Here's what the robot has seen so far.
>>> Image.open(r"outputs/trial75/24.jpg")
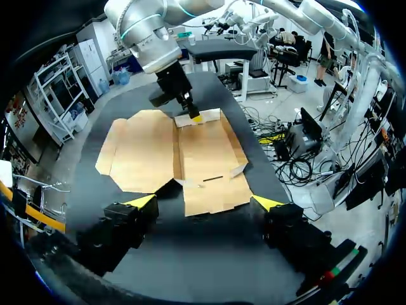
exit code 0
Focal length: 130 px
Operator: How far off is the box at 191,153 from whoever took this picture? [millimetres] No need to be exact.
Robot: 338 mm
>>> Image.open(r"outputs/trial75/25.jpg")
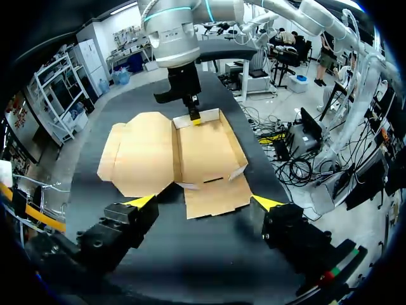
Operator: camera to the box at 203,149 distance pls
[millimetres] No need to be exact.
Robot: 342 mm
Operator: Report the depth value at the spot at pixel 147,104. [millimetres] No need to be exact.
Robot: 518 mm
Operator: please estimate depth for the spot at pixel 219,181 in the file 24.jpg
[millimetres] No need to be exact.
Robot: 283 mm
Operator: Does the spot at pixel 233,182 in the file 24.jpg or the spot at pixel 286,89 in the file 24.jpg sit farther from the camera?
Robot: the spot at pixel 286,89 in the file 24.jpg
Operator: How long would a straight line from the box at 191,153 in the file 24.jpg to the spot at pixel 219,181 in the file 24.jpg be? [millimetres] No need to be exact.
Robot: 105 mm
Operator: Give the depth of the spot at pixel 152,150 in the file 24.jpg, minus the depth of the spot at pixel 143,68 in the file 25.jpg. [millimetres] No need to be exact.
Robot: -3092 mm
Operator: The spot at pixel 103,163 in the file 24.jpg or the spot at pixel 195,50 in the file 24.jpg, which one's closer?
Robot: the spot at pixel 103,163 in the file 24.jpg
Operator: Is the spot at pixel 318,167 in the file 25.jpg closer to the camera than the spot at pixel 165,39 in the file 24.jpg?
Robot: no
